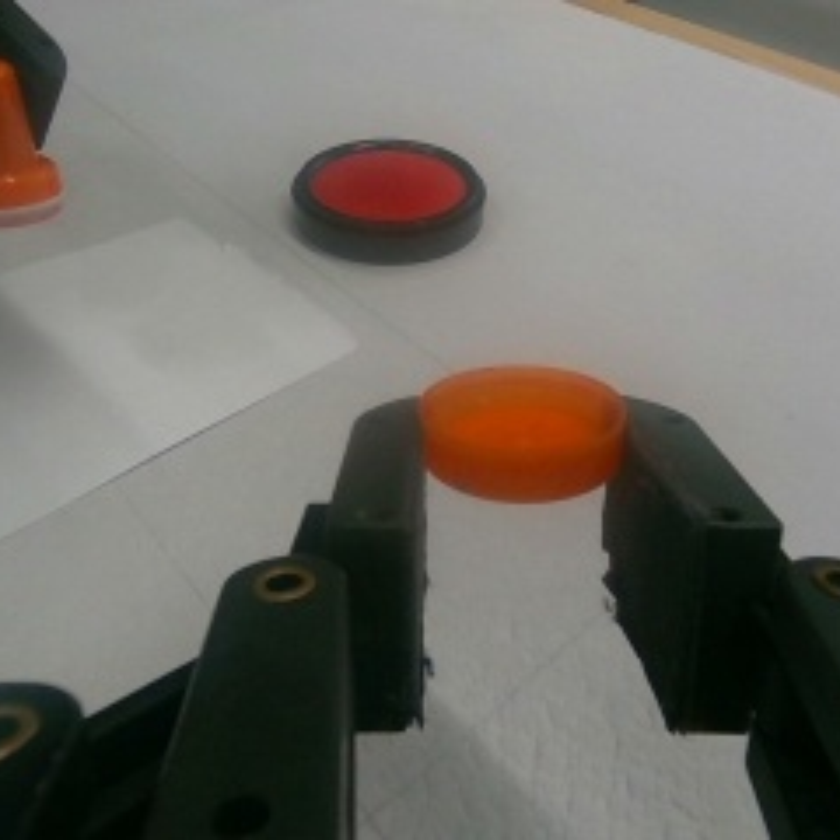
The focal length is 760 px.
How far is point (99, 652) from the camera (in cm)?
15.2
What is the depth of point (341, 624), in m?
0.063
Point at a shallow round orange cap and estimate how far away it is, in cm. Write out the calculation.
Pixel: (558, 404)
Endpoints: (425, 434), (621, 434)
Apparent size = 621 - 425 = 196 px
Physical size ≈ 2.5 cm
Depth = focal length * physical size / apparent size = 760 * 2.5 / 196 = 9.7 cm
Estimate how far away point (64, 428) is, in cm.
19.6
